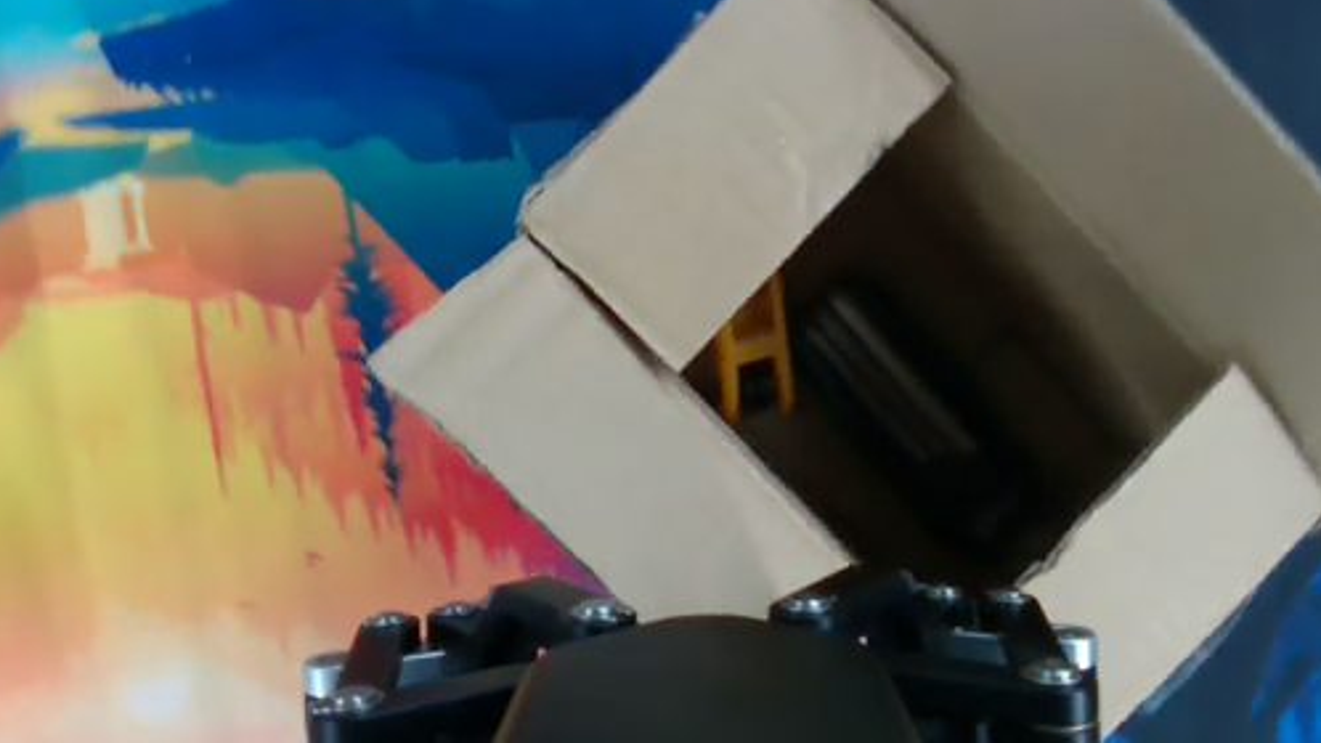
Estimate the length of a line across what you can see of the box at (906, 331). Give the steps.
Real span ≈ 20.5 cm
Endpoints: (666, 64), (1191, 648)
Span in the image = √((1191 − 666)² + (648 − 64)²) = 785 px
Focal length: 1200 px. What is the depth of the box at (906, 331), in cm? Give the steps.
Distance = focal length × real span / span in the image = 1200 × 20.5 / 785 = 31.3 cm
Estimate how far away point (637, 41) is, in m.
0.449
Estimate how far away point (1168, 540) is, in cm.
30.6
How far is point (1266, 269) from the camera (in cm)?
29.0
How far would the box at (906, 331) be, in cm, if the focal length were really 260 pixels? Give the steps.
Distance = focal length × real span / span in the image = 260 × 20.5 / 785 = 6.8 cm
